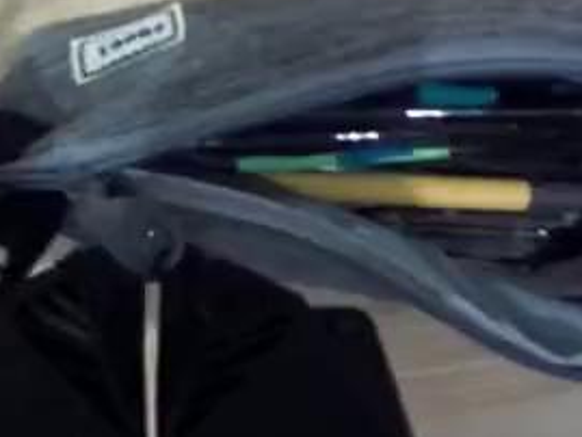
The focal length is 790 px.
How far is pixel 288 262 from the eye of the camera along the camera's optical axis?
0.798 feet

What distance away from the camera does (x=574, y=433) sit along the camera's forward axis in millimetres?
321

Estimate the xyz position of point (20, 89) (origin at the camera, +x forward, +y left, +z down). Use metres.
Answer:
(0.241, 0.086, -0.041)

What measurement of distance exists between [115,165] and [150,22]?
1.96 inches

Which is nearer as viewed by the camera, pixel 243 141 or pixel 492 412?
pixel 243 141

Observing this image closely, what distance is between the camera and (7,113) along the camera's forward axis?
0.666 feet

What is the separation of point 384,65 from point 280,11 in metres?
0.043

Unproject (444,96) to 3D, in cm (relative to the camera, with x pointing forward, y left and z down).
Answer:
(25.2, -4.5, -3.7)

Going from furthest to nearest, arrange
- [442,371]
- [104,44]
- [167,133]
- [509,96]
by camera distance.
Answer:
[442,371], [509,96], [104,44], [167,133]

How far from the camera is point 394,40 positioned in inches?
8.17

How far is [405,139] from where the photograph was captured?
25.5 cm

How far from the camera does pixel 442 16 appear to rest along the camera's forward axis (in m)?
0.213

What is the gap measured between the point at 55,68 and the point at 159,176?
5.4 cm

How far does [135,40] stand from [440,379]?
172 millimetres

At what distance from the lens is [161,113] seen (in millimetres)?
206

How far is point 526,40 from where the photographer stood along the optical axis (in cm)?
20.9

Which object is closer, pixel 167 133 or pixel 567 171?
pixel 167 133
